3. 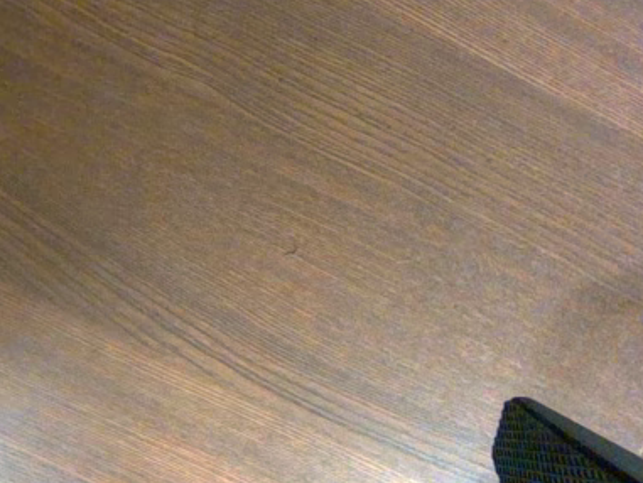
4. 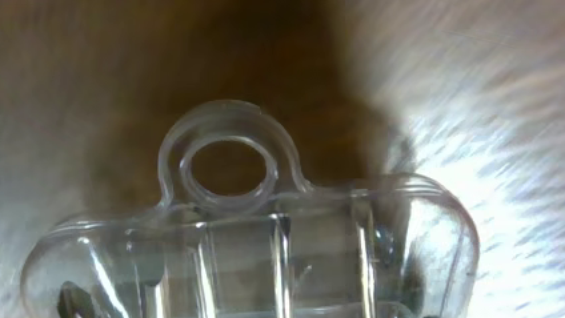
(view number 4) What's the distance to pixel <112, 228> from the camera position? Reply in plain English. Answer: It's about 0.076 m away.
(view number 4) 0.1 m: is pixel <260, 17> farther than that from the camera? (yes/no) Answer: no
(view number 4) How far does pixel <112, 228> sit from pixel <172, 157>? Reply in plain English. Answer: Approximately 0.018 m.
